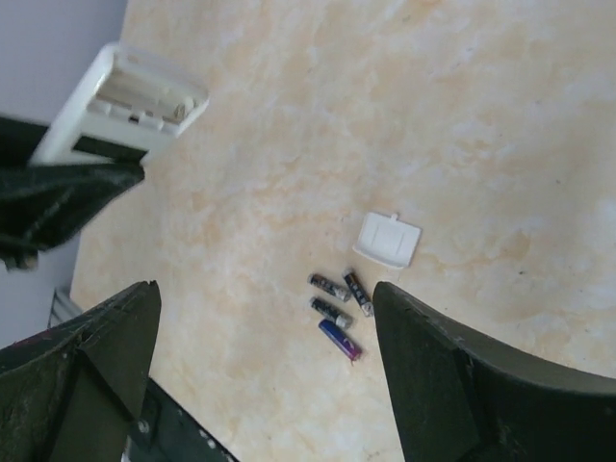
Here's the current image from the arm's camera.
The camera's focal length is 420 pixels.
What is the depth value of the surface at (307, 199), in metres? 0.395 m
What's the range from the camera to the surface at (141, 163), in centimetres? 22.9 cm
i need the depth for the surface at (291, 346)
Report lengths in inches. 15.3 in
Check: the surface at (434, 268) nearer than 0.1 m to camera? No
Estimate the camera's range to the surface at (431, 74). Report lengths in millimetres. 330 mm
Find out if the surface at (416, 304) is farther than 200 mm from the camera No
